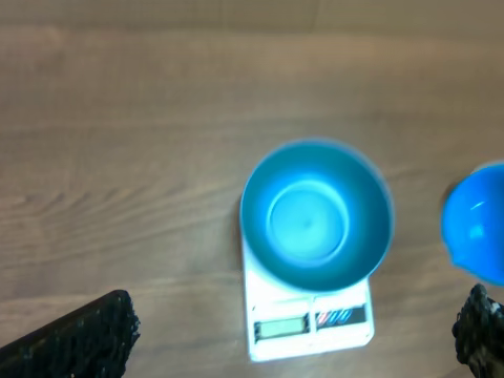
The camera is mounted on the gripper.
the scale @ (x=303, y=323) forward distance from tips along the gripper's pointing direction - 22.7 cm
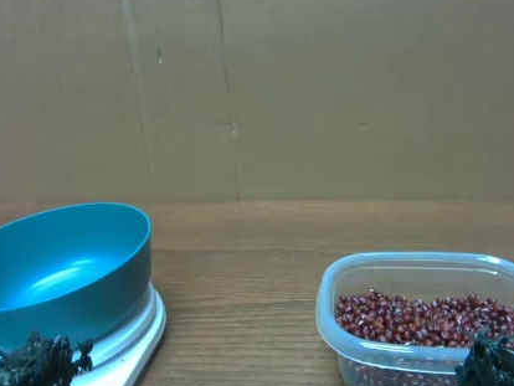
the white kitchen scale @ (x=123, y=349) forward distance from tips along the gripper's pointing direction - 18.0 cm
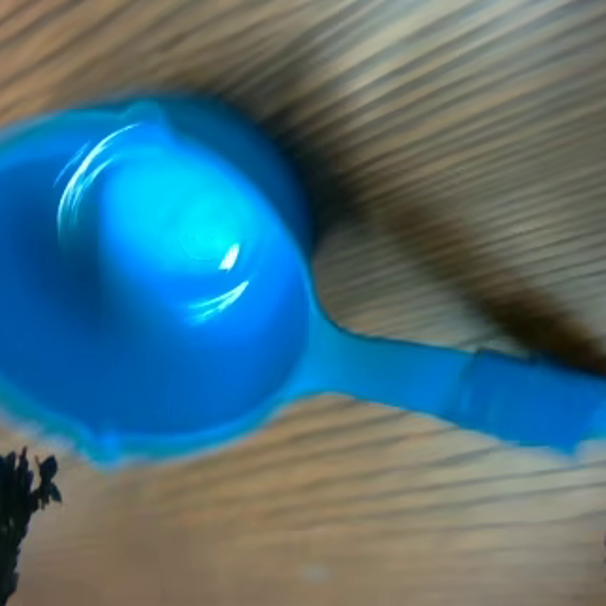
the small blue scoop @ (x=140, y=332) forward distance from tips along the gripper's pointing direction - 8.2 cm
